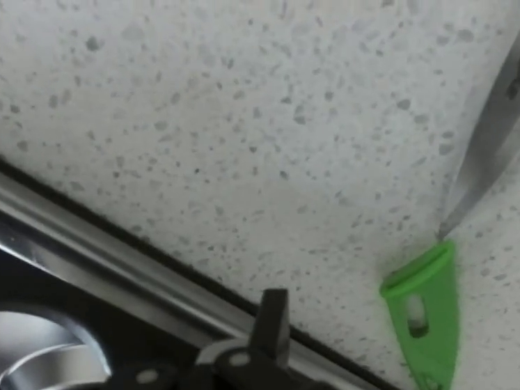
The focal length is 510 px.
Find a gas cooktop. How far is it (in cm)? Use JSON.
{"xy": [87, 245], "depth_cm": 17.1}
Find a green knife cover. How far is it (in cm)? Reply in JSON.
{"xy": [438, 333], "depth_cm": 21.0}
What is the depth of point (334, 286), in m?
0.199
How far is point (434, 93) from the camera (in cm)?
15.2
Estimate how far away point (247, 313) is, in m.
0.199
